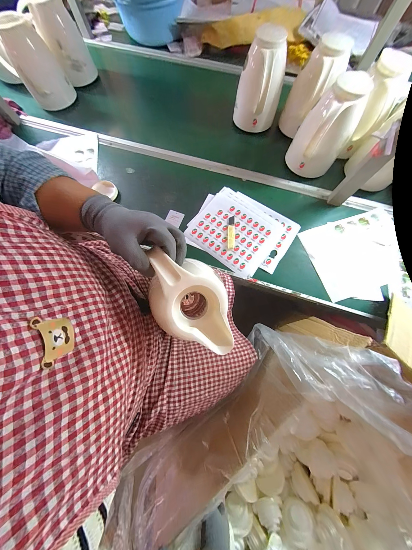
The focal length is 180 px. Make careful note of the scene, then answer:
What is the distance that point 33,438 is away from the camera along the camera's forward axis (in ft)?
0.443

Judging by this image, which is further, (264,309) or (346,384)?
(264,309)

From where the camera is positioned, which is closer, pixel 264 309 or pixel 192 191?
pixel 192 191

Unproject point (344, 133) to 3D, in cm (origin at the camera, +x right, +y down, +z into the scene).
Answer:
(37.0, -37.8, 47.6)

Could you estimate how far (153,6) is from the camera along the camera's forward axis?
57.2 centimetres

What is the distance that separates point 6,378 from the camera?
0.131 meters

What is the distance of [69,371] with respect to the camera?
0.173 meters

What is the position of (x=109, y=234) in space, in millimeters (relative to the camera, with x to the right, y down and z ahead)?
(-130, -55, 238)

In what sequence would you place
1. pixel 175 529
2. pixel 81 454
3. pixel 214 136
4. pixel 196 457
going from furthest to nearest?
pixel 214 136
pixel 196 457
pixel 175 529
pixel 81 454

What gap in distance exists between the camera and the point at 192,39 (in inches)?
26.04

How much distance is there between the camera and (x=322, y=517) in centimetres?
44.7

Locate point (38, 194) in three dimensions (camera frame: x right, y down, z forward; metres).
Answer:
(-0.228, -0.110, 0.243)

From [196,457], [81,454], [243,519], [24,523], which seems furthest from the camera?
[243,519]

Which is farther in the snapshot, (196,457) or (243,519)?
(243,519)

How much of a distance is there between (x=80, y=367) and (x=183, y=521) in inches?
14.00

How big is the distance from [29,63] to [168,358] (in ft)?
3.186

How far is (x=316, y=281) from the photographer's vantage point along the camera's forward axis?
500 millimetres

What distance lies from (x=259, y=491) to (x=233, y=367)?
1.313 feet

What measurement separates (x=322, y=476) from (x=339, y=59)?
1087 millimetres

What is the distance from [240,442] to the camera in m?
0.348

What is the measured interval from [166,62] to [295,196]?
0.751 m

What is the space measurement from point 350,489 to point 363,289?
21.00 inches

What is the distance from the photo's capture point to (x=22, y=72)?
567 mm
